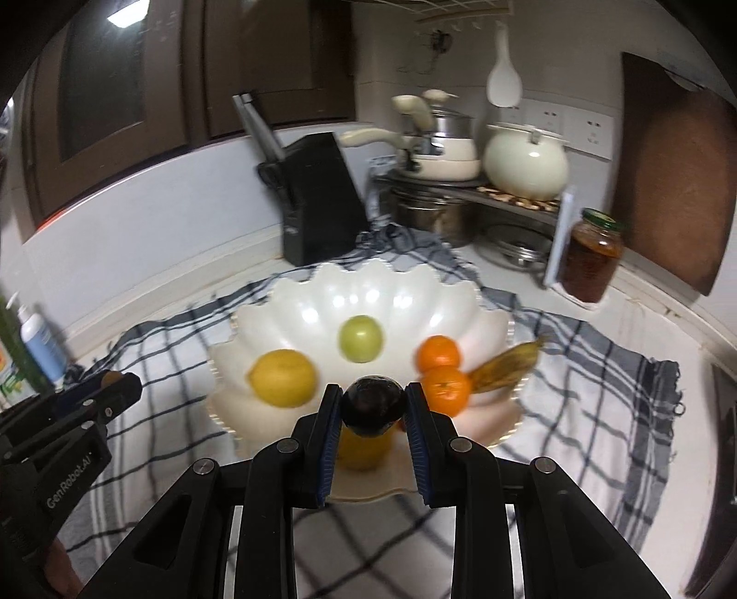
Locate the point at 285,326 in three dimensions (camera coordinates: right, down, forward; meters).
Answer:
(-0.100, 0.012, 0.317)

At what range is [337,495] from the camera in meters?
0.14

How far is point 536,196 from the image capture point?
389 mm

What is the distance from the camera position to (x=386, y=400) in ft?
0.37

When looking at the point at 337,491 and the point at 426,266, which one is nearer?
the point at 337,491

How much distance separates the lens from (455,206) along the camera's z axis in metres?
0.49

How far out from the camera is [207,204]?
414 millimetres

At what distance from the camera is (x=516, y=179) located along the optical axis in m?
0.39

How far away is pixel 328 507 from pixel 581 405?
268 millimetres

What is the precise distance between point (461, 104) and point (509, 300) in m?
0.50

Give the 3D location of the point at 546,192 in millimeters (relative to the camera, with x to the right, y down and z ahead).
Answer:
(291, -207, 377)

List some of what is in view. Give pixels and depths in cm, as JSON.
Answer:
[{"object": "bowl", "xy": [286, 295], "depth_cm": 32.1}]

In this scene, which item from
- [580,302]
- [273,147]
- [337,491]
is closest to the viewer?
[337,491]

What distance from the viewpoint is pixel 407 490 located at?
144 millimetres

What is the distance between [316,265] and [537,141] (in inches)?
16.57

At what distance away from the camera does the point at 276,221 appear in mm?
527

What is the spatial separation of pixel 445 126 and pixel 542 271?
32.8 cm
